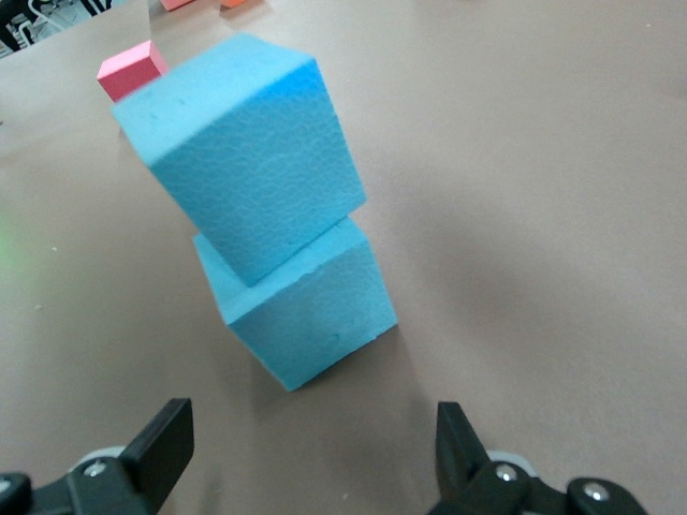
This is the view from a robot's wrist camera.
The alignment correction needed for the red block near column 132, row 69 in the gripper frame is 20.1 cm to the left and 22.0 cm up.
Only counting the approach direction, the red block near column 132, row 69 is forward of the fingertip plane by 27.8 cm.
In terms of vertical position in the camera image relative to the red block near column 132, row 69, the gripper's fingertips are further down.
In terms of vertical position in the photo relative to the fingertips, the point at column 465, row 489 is further down.
